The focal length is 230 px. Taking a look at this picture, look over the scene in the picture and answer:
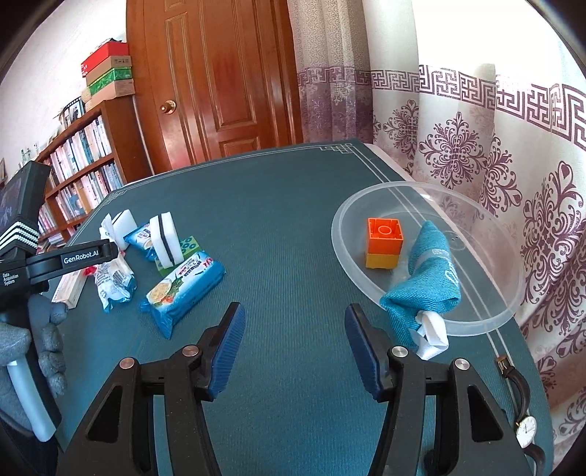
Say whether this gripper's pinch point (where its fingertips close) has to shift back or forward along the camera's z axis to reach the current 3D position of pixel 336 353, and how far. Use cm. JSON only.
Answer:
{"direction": "forward", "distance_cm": 2.9}

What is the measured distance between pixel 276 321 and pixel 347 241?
10.3cm

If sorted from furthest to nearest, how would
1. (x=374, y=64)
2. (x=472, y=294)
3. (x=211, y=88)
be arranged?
(x=211, y=88) > (x=374, y=64) > (x=472, y=294)

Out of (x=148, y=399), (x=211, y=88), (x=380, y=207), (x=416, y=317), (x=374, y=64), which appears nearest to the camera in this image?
(x=148, y=399)

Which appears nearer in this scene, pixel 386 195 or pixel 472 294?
pixel 472 294

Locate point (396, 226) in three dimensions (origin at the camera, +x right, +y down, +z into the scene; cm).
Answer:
(9.7, -2.0, 19.9)

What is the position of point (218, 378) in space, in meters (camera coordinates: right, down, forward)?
(-0.028, 0.048, 0.070)

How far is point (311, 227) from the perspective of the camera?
280mm

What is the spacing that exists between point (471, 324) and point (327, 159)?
0.408 metres

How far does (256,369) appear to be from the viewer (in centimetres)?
15.5

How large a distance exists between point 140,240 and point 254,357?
0.236 meters

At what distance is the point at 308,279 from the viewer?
218 millimetres

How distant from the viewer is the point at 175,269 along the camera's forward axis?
0.220 metres

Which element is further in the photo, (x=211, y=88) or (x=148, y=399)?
(x=211, y=88)

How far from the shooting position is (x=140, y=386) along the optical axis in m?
0.056

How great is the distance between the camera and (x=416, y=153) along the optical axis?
32.5 centimetres

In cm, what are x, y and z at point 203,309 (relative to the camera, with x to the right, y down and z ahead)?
(-8.9, 6.0, 20.3)

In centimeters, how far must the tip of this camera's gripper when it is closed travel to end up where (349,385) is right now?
7.4

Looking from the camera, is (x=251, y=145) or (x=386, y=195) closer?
(x=386, y=195)

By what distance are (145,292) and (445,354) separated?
1.032ft

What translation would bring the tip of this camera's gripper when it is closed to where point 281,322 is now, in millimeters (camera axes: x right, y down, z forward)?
(-12, 27, 56)

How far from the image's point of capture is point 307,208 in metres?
0.312

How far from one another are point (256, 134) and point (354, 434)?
1084 millimetres

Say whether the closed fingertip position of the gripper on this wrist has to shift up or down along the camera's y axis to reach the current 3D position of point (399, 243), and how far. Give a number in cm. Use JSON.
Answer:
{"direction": "up", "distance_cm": 4.1}

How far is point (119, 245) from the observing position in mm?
276

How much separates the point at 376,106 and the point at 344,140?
13.5 centimetres

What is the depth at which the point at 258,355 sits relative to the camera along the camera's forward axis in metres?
0.164
